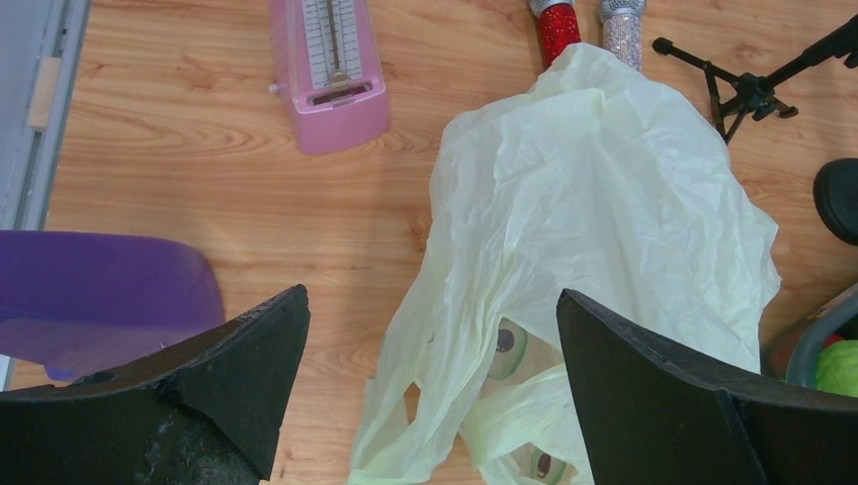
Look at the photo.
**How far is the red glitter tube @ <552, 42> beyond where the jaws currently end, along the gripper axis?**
14.9 inches.

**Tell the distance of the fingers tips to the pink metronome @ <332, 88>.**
10.8 inches.

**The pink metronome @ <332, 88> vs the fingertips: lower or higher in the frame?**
Higher.

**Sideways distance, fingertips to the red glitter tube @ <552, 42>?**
Right: 4.9 inches.

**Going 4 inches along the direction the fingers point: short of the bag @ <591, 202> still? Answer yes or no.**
Yes.

